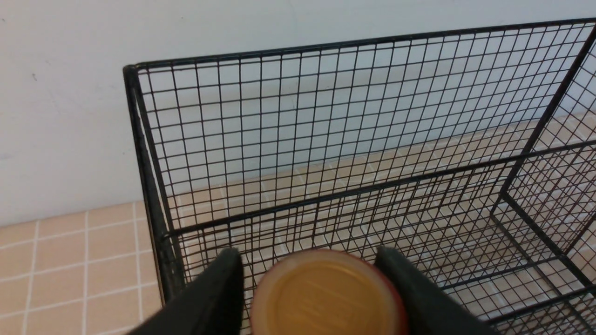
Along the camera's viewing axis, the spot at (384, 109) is 52.1 cm out.
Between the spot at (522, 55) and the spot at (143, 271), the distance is 49.1 cm.
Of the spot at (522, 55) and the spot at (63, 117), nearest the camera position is the spot at (63, 117).
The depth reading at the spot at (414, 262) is 44.3 cm.
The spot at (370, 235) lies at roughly 46.3 cm from the camera.
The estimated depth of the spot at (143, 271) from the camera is 40.4 cm.
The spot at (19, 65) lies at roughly 33.3 cm from the camera.
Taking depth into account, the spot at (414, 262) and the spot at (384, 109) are 19.0 cm apart.
